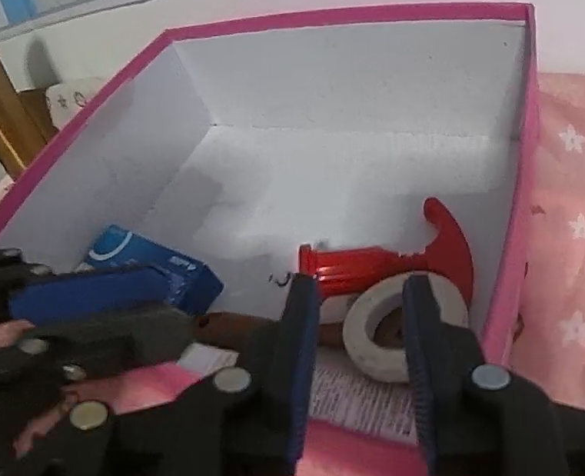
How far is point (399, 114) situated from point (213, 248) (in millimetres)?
165

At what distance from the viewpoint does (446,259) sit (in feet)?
0.808

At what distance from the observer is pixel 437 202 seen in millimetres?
272

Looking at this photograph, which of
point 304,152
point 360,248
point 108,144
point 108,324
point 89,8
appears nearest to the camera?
point 108,324

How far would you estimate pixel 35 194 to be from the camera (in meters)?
0.290

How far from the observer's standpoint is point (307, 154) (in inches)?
14.31

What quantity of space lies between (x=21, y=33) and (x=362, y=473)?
0.669 meters

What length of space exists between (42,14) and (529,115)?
1.895 ft

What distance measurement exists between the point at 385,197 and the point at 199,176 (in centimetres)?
16.7

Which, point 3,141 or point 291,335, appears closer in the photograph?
point 291,335

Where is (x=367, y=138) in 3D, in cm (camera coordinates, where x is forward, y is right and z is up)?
(35.3, 5.7, 7.6)

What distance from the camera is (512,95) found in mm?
272

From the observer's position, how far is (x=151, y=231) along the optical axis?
368 millimetres

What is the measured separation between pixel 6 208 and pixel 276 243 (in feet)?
0.607

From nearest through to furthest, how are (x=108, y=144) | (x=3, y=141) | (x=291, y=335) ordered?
1. (x=291, y=335)
2. (x=108, y=144)
3. (x=3, y=141)

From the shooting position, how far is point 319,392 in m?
0.215

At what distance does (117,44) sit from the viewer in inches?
18.32

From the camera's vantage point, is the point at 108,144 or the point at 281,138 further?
the point at 281,138

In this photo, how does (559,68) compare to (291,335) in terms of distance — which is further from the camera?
(559,68)

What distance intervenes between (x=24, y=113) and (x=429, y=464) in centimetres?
58.6

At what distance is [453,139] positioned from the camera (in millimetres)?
319

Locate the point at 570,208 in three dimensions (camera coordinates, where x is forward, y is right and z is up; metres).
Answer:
(0.257, 0.171, 0.014)

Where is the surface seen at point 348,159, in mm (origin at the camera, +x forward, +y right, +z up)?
(345, 41, 58)
